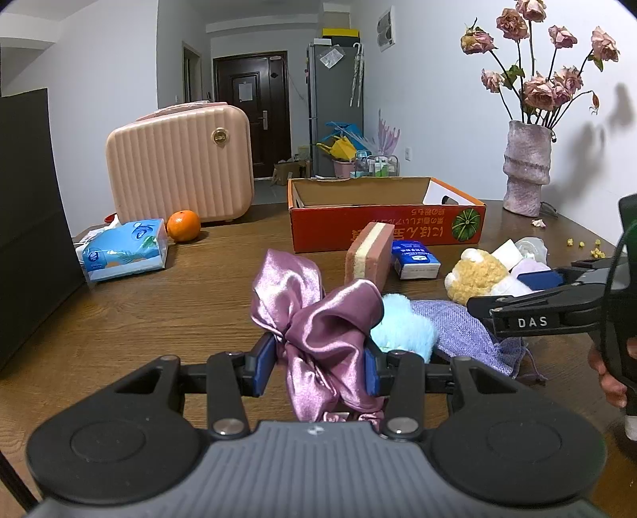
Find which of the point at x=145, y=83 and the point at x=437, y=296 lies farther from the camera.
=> the point at x=145, y=83
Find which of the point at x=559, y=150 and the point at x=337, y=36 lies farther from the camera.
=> the point at x=337, y=36
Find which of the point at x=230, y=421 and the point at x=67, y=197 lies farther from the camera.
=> the point at x=67, y=197
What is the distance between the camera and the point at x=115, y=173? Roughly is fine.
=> 482mm
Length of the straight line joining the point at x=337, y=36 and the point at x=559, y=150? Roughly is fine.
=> 2826mm
